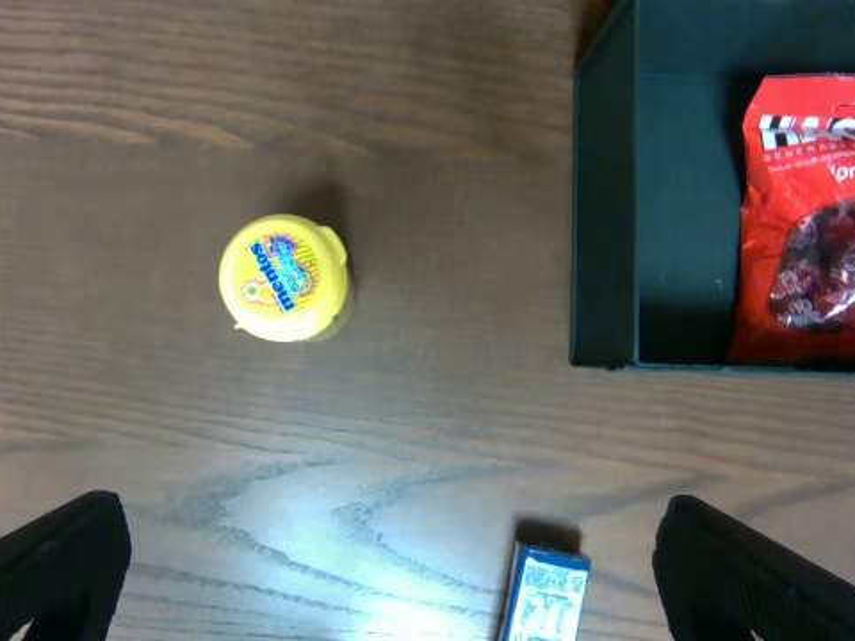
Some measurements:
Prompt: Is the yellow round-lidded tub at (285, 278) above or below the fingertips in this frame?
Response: above

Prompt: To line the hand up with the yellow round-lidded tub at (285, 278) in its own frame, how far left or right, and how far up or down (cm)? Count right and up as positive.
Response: -4.3, -2.2

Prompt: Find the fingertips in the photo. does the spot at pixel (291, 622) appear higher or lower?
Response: lower

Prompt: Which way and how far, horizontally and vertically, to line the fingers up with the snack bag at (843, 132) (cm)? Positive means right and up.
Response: +24.2, +2.8

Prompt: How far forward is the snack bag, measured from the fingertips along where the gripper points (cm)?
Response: 24.6

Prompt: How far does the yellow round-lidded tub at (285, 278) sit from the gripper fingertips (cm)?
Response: 16.8

